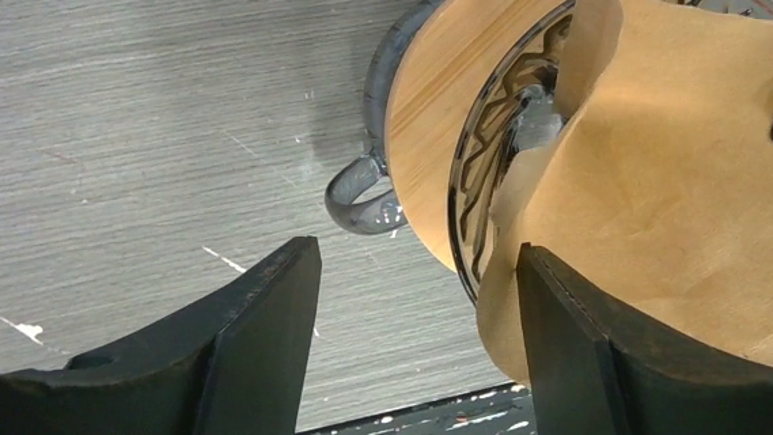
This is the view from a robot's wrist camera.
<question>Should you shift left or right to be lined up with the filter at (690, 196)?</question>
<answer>Right, that's it.</answer>
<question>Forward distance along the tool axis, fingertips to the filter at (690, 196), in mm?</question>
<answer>I'd say 12 millimeters.</answer>
